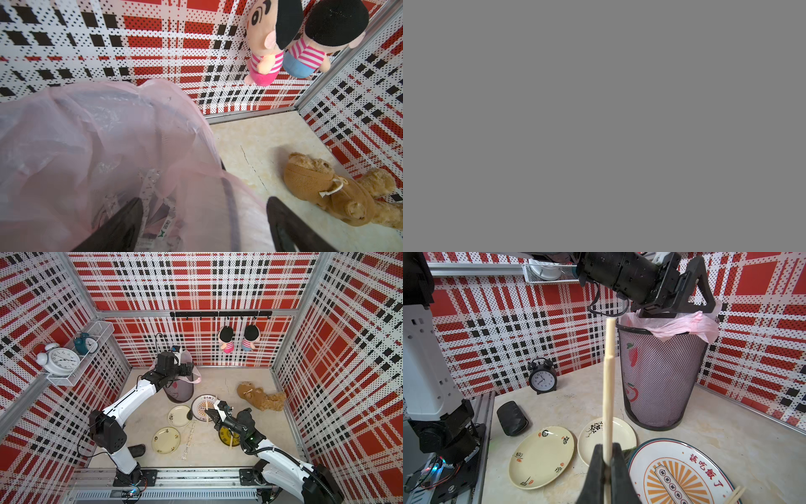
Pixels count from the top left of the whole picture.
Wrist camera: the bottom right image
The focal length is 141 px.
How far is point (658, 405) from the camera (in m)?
0.363
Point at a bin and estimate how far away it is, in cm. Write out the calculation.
Pixel: (662, 383)
Edge pixels: (622, 379), (694, 383)
Size in pixels = √((694 - 622)² + (383 - 379)²) = 72 px
Actual size ≈ 18.2 cm
Distance from the camera = focal length × actual size / size in pixels = 141 × 18.2 / 72 = 35.6 cm
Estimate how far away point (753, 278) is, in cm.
39.3
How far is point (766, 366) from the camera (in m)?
0.428
